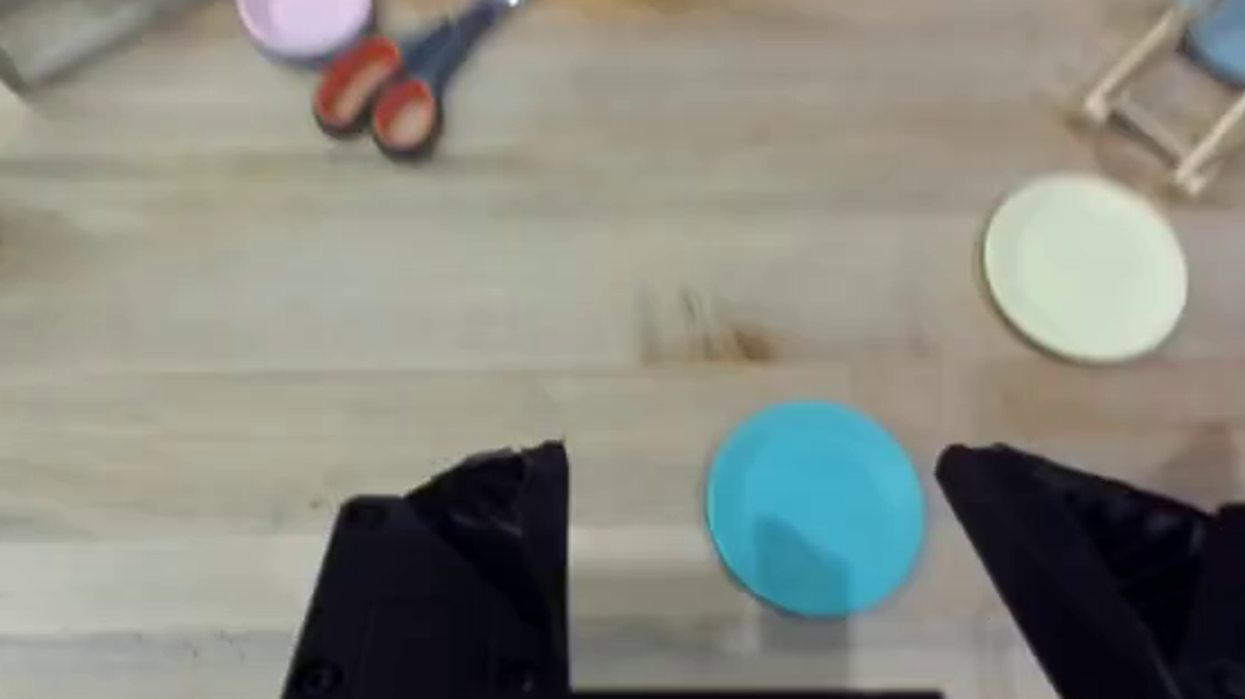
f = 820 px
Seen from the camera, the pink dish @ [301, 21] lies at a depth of 503 millimeters.
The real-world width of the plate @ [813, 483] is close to 114 millimeters.
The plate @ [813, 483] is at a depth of 440 millimeters.
